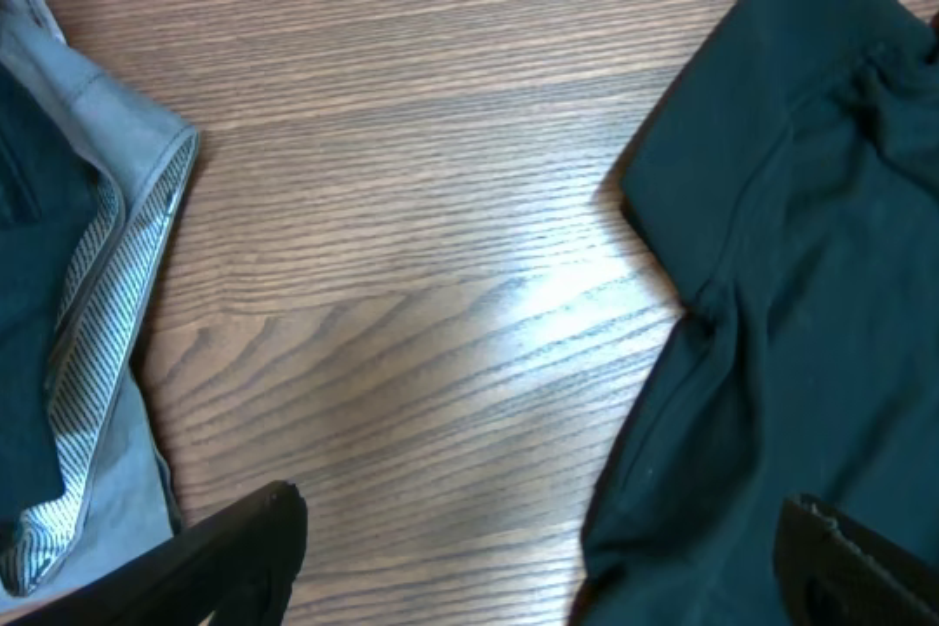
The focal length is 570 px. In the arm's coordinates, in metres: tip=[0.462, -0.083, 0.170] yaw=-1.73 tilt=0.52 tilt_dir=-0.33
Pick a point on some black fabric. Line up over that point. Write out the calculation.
Black fabric: at (42, 207)
Spot straight below the gripper: (507, 403)
Error right in the image ≈ -0.149 m
Error up in the image ≈ 0.069 m
Image right, in the arm's axes = (cos(yaw), sin(yaw)) = (cos(-1.73), sin(-1.73)) = (-0.159, -0.987)
Image up, in the arm's axes = (-sin(yaw), cos(yaw)) = (0.987, -0.159)
Move = error right * image right + error up * image up = -0.149 * (-0.159, -0.987) + 0.069 * (0.987, -0.159) = (0.092, 0.136) m
New position = tip + move = (0.462, -0.083) + (0.092, 0.136) = (0.554, 0.053) m
Length of the move = sqrt(0.092^2 + 0.136^2) = 0.164 m
Lined up before the move (within 0.02 m)? 0.164 >= 0.02, so no
